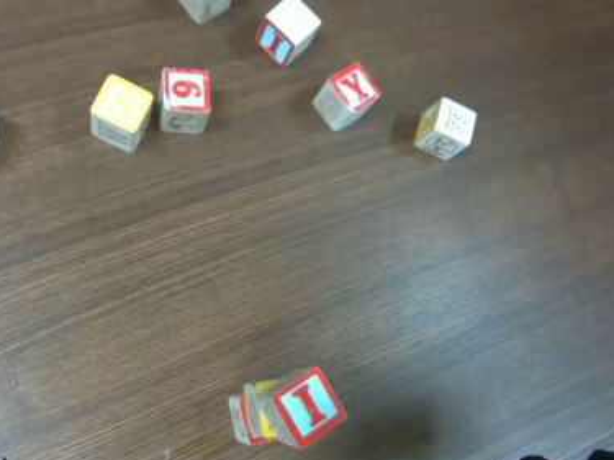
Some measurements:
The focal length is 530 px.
Q: To correct an aim that landed on the red-framed square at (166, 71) when the small wooden cube at (449, 120) was the target, which way in the image should it move, left or right? Return JSON.
A: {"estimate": "right"}
Q: If a robot misplaced the red-framed square onto the small wooden cube at (449, 120)'s location, which direction in the image fixes it, right or left? Return JSON.
A: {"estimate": "left"}
